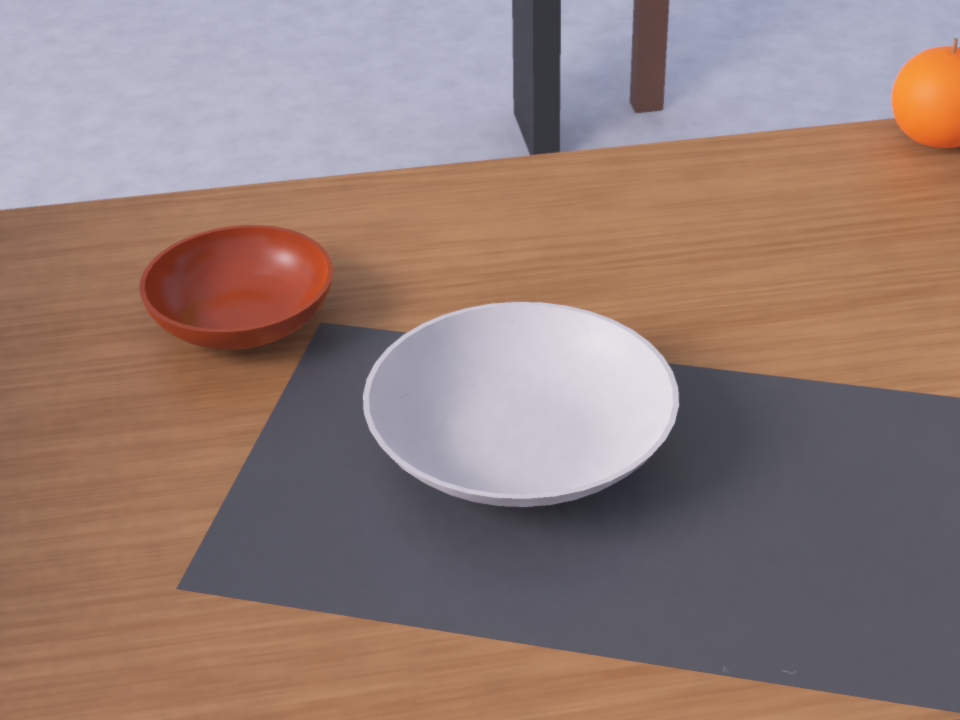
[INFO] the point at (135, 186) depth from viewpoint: 281 centimeters
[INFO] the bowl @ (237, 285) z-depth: 90 centimeters
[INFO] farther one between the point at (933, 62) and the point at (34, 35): the point at (34, 35)
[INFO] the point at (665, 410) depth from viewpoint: 75 centimeters
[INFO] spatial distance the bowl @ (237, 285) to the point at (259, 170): 200 centimeters
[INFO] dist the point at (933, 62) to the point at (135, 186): 207 centimeters
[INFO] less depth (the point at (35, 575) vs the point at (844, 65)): the point at (35, 575)
